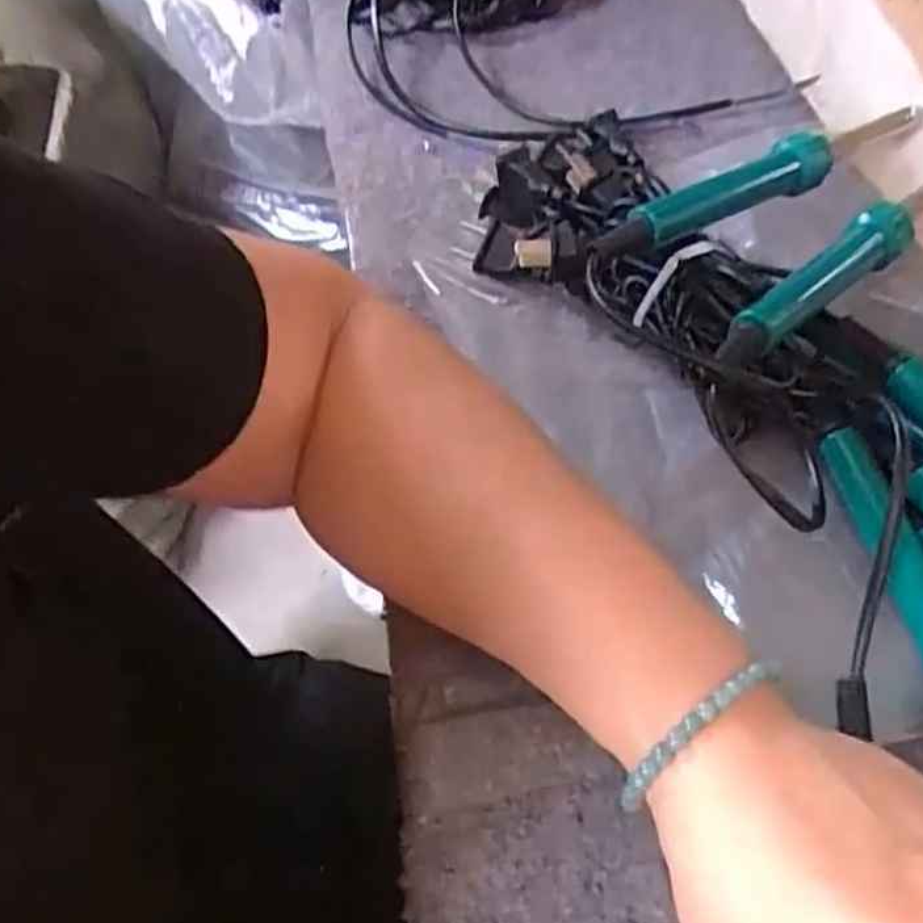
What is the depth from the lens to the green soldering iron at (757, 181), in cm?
36.6
